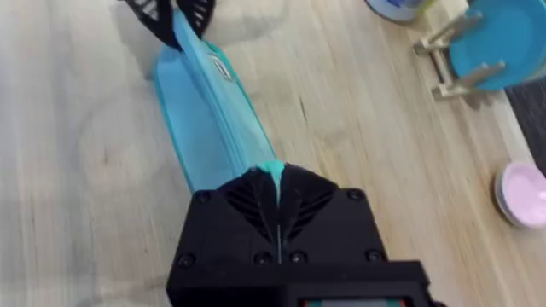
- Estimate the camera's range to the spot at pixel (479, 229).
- 37.9cm
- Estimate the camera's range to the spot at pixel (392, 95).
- 40.0cm
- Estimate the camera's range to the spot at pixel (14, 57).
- 30.1cm
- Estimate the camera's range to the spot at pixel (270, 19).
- 38.5cm
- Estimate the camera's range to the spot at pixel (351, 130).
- 37.1cm
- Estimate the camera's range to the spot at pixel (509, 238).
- 38.7cm
